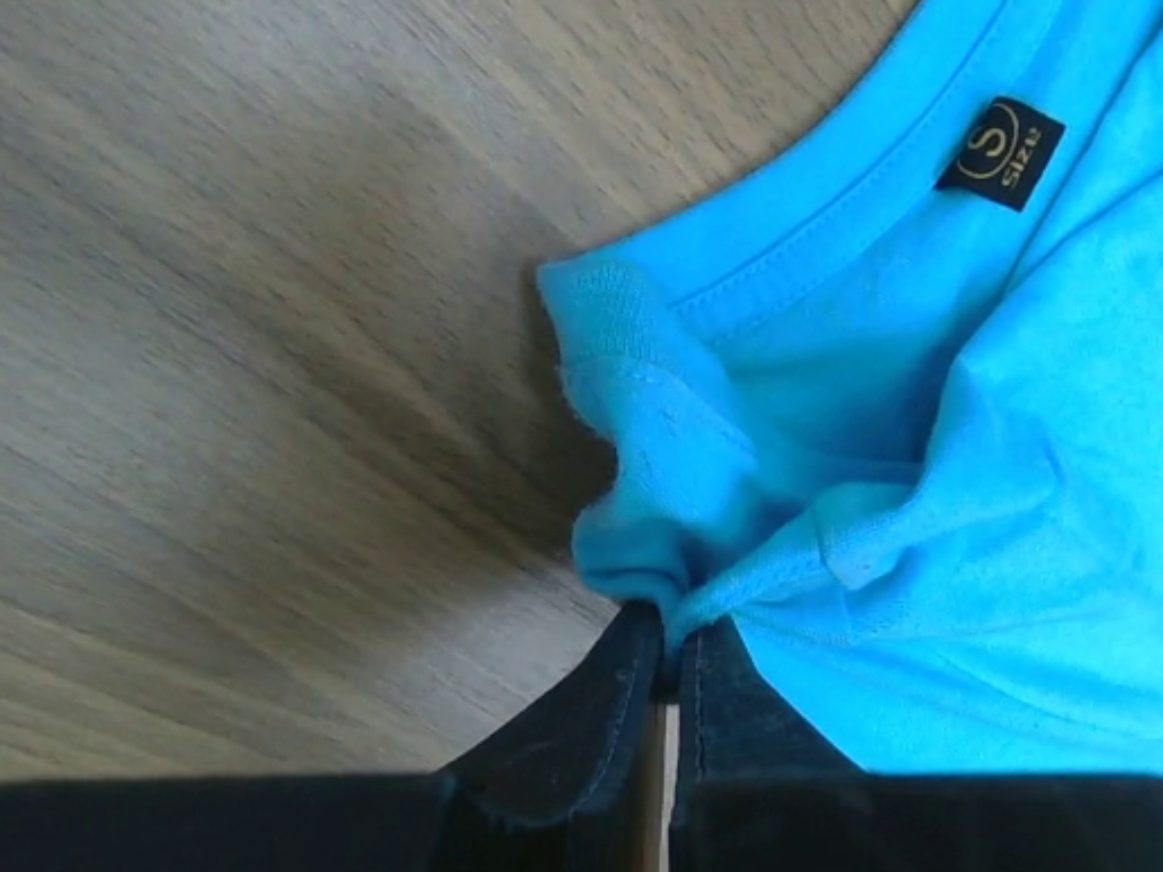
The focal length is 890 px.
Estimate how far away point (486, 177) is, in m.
0.133
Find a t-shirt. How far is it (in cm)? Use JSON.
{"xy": [1046, 486], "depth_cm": 17.6}
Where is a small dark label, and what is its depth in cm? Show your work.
Pixel: (1006, 157)
Endpoints: (980, 196), (1028, 106)
Span in the image = √((1028 − 980)² + (196 − 106)²) = 102 px
Physical span ≈ 1.8 cm
Distance = focal length × physical span ÷ span in the image = 890 × 1.8 ÷ 102 = 15.7 cm
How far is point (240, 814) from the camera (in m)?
0.033
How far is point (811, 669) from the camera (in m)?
0.173
